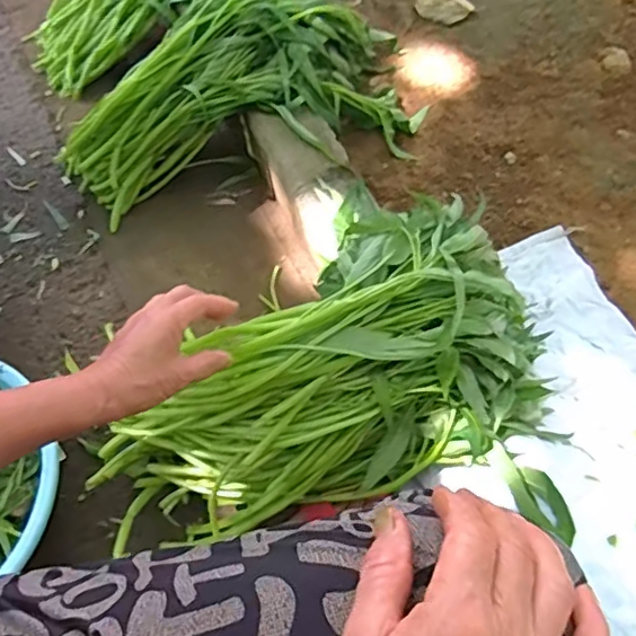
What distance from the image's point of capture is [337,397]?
1.973 feet

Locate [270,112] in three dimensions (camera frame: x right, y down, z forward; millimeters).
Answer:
(-63, -271, 848)

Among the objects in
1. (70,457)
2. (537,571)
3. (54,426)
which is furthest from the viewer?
(70,457)

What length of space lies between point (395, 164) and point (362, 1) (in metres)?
0.330

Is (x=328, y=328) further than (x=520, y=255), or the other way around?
(x=520, y=255)

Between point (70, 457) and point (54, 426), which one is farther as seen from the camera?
point (70, 457)

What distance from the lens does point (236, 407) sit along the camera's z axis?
60.7 centimetres

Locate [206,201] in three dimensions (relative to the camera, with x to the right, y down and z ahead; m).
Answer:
(-0.164, -0.172, 0.948)

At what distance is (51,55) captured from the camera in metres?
1.018

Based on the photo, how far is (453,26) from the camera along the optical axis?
1.006 m

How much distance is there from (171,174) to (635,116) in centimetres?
65.9

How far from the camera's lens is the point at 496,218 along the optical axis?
2.805 ft

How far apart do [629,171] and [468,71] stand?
0.282 m

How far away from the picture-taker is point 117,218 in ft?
3.064

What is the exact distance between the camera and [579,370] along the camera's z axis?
0.750 m

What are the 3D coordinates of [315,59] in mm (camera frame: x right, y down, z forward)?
(-4, -350, 870)

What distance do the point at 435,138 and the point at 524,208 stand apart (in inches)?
6.54

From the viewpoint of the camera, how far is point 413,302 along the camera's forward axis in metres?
0.558

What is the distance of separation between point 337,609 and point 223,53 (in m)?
0.741

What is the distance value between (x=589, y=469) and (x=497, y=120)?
0.521 meters

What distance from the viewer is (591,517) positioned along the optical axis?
0.613m

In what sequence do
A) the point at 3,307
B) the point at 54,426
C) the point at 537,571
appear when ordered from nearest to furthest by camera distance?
the point at 537,571
the point at 54,426
the point at 3,307
